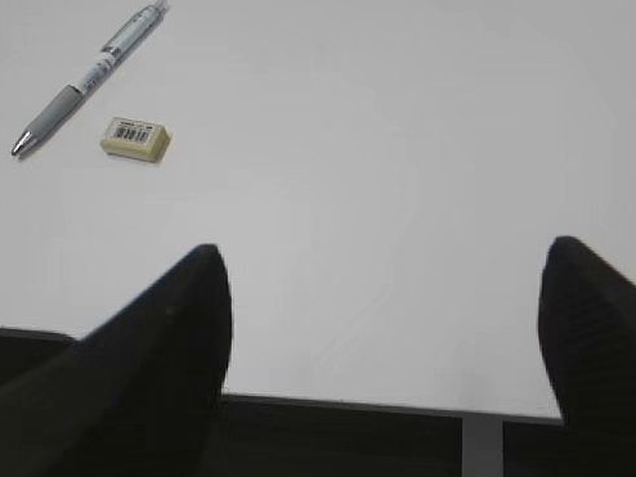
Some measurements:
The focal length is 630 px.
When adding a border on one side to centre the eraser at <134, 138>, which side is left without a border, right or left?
right
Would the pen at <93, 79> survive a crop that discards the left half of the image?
no
